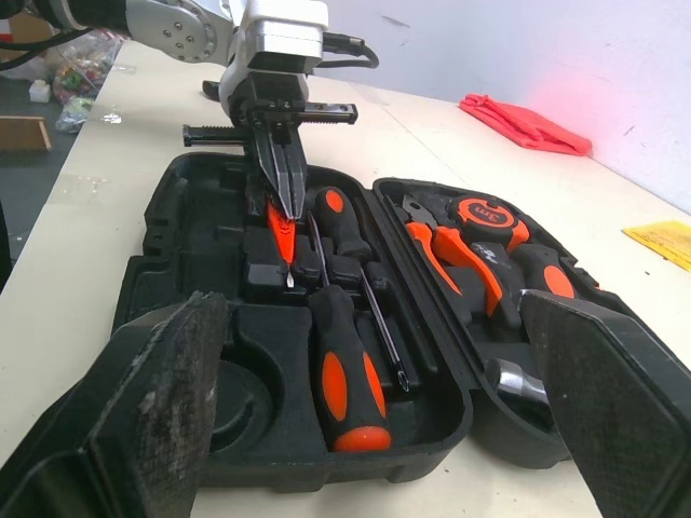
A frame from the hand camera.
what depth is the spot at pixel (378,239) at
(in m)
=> 0.305 metres.
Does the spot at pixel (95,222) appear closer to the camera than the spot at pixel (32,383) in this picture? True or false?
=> False.
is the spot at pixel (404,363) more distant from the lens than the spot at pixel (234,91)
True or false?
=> False.
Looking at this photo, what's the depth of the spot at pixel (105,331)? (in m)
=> 0.219 metres.
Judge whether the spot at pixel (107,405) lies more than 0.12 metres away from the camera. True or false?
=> False.
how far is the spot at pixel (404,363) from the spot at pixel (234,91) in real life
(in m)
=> 0.224 metres.
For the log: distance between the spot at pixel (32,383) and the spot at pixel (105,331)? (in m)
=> 0.039 metres.
